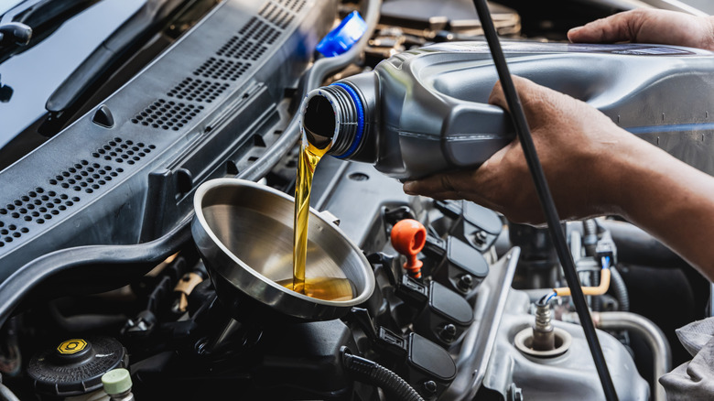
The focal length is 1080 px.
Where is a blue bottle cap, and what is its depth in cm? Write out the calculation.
Position in the image: (343, 36)
Edge pixels: (322, 54), (362, 19)
Apparent span = sqrt((362 - 322)^2 + (54 - 19)^2) = 53 px
Real span: about 5.1 cm
Distance from the camera = focal length * real span / apparent span = 1080 * 5.1 / 53 = 103.9 cm
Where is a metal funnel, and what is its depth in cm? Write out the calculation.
Position in the image: (266, 252)
Edge pixels: (193, 204), (360, 303)
Apparent span = sqrt((360 - 193)^2 + (303 - 204)^2) = 194 px
Real span: about 13.2 cm
Distance from the camera = focal length * real span / apparent span = 1080 * 13.2 / 194 = 73.5 cm
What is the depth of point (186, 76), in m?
0.87
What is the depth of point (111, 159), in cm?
76.6
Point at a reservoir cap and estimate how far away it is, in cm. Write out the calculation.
Position in the image: (75, 365)
Edge pixels: (32, 379), (125, 350)
Apparent span = sqrt((125 - 32)^2 + (379 - 350)^2) = 97 px
Real span: about 6.1 cm
Distance from the camera = focal length * real span / apparent span = 1080 * 6.1 / 97 = 67.9 cm
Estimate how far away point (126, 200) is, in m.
0.75
